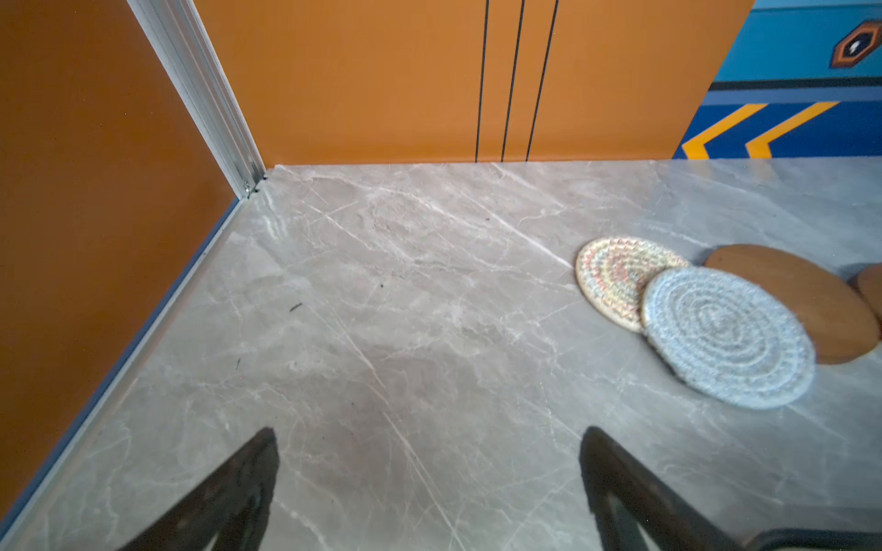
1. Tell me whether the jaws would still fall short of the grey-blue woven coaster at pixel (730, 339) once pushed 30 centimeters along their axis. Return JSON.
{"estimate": false}
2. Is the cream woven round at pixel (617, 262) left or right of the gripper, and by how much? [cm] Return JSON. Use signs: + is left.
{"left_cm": -17.7}
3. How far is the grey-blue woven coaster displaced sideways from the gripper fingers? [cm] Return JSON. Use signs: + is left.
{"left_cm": -22.4}
